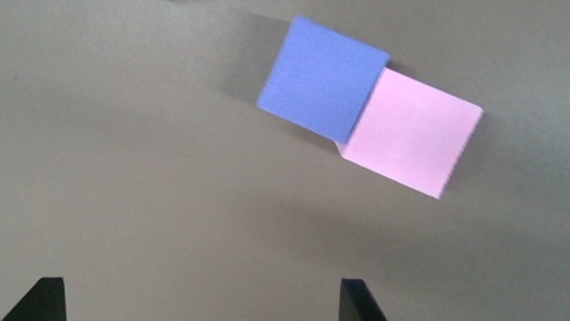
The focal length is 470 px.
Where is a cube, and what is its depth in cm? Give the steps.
Position in the image: (412, 133)
Edge pixels: (366, 109), (459, 156)
Span in the image = √((459 - 366)² + (156 - 109)²) = 104 px
Actual span ≈ 6.1 cm
Depth = focal length × actual span / span in the image = 470 × 6.1 / 104 = 27.6 cm
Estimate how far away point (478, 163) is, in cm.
32.8
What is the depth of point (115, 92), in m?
0.36
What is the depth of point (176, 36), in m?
0.35
